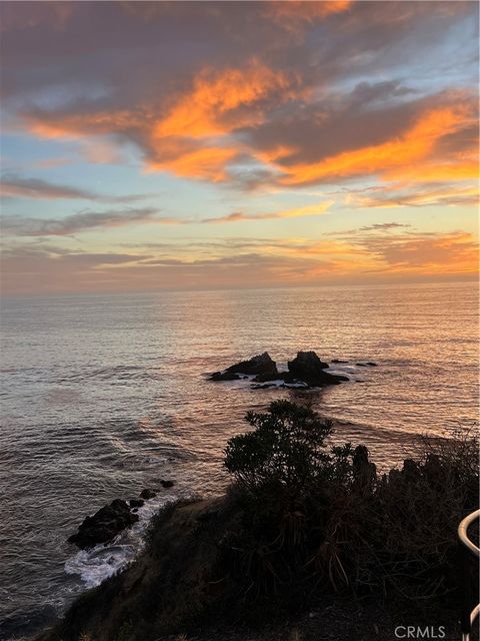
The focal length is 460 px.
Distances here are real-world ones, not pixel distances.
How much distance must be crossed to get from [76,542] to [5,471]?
13.4 metres

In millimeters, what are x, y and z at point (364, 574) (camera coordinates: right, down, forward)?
(3420, 6963, 12695)

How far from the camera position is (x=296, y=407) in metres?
17.3

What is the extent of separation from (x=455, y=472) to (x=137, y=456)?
92.8ft

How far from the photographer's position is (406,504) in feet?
48.6

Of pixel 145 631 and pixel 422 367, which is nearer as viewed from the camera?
pixel 145 631

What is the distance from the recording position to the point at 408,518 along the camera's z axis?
1402cm

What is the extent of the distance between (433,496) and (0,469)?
33966mm

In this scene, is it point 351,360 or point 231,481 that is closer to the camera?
point 231,481

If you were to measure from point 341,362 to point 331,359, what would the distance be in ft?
13.2

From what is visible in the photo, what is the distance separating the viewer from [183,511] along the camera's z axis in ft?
79.7

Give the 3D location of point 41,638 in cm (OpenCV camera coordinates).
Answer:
(-791, 1266, 1842)

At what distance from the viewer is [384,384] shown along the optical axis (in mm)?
60688

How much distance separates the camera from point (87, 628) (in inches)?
703

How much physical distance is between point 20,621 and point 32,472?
16.9 m

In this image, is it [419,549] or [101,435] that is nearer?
[419,549]

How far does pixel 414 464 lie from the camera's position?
1825cm

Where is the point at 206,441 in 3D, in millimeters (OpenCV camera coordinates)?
(-3035, 10918, 41875)

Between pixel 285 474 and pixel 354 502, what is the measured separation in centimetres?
240

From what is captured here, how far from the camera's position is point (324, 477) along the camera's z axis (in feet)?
50.6

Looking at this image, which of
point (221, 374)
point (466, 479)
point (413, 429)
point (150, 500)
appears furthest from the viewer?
point (221, 374)

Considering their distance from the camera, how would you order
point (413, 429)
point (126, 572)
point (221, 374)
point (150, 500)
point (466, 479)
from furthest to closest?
point (221, 374)
point (413, 429)
point (150, 500)
point (126, 572)
point (466, 479)

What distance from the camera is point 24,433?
151ft
